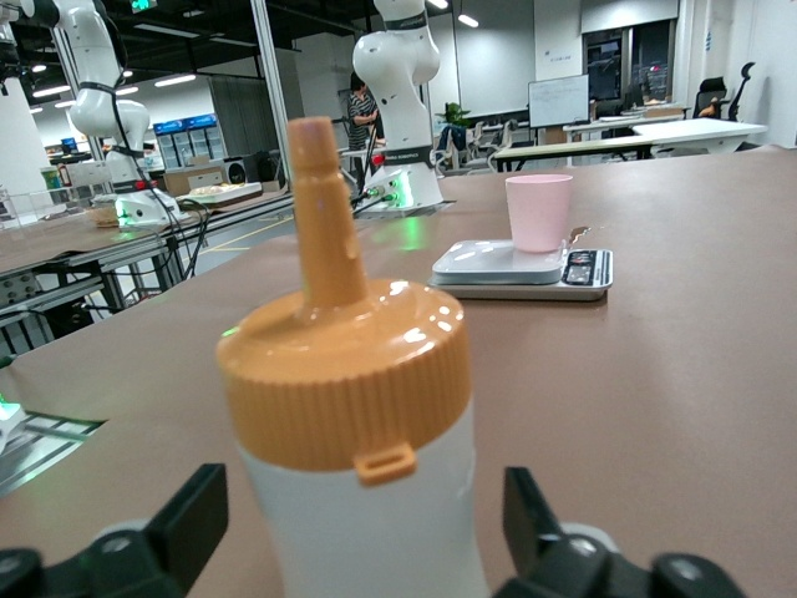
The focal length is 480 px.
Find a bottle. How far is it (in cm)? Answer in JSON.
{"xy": [346, 373], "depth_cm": 8.0}
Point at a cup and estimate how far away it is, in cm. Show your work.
Position in the image: (538, 198)
Opposite edges: (509, 213), (568, 213)
Span in the image = 568 - 509 = 59 px
True span: about 6.7 cm
Depth = focal length * true span / span in the image = 480 * 6.7 / 59 = 54.5 cm
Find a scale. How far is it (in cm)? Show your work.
Position in the image: (477, 268)
Opposite edges: (433, 268), (612, 272)
Span in the image = sqrt((612 - 433)^2 + (272 - 268)^2) = 179 px
True span: about 19.7 cm
Depth = focal length * true span / span in the image = 480 * 19.7 / 179 = 52.8 cm
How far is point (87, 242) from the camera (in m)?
1.44
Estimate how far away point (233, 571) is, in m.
0.24
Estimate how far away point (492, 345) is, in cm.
43.9
